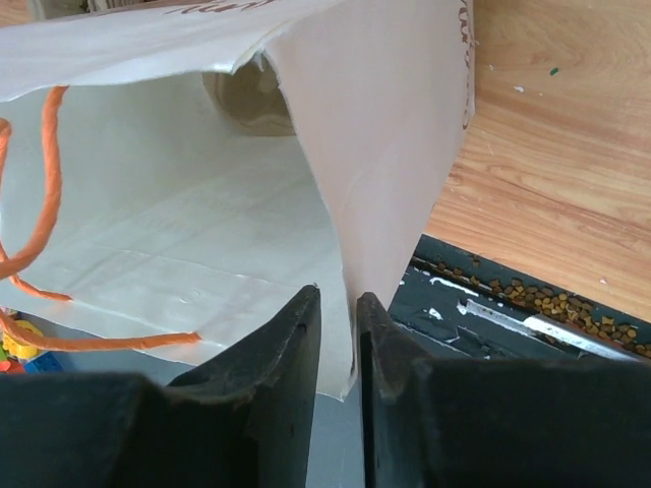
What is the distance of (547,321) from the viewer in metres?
0.366

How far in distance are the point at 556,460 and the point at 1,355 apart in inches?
38.56

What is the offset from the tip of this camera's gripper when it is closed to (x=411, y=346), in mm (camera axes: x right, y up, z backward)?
(14, -5, 58)

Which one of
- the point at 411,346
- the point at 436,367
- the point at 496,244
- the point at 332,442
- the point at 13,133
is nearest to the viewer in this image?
the point at 436,367

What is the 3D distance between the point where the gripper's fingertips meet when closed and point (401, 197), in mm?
54

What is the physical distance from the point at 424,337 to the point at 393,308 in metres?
0.041

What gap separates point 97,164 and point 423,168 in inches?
7.62

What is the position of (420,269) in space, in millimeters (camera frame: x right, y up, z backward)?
(89, -24, -403)

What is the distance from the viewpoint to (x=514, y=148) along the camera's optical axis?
0.329 meters

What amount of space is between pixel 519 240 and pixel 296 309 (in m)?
0.287

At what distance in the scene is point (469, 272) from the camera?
15.74 inches

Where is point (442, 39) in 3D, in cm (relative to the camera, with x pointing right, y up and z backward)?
(6.4, 11.2, -23.2)

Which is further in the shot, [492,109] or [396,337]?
[492,109]

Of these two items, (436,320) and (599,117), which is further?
(436,320)

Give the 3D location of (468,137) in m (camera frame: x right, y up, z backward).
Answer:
(0.115, 0.085, -0.342)

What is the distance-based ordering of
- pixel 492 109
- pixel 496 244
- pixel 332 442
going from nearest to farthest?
1. pixel 492 109
2. pixel 496 244
3. pixel 332 442

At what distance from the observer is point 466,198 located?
14.17 inches

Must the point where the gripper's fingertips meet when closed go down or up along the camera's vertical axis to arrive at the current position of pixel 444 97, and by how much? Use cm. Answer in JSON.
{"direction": "up", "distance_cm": 9.9}

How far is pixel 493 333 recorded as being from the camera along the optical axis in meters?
0.391

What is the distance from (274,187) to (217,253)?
0.214 feet

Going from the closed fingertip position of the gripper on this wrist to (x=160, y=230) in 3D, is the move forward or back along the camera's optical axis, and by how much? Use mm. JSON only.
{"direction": "forward", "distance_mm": 115}

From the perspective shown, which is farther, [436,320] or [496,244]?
[436,320]

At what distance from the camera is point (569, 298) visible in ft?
1.195

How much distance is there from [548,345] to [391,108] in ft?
0.987

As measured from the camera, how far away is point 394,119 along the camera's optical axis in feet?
0.561

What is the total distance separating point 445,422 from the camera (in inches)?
1.28

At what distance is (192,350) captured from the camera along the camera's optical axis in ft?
0.647
